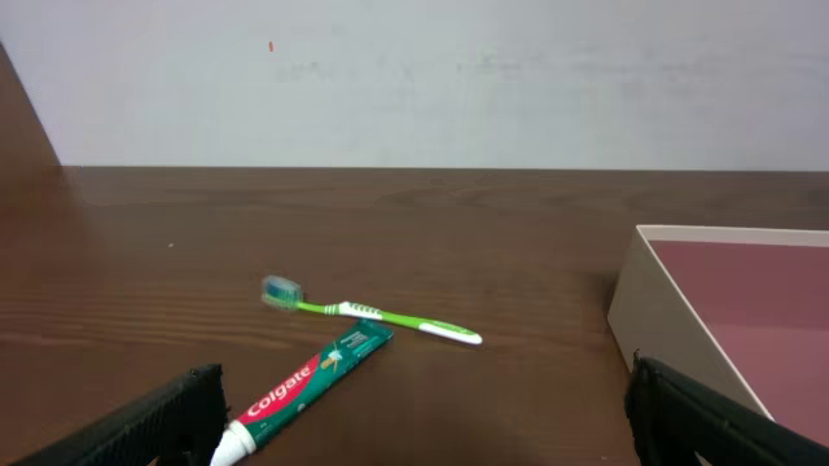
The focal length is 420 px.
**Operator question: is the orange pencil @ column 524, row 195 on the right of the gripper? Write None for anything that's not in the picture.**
None

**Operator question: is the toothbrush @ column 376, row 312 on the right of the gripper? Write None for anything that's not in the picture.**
no

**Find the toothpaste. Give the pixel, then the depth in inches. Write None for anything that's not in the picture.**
column 311, row 379, 11.0 in

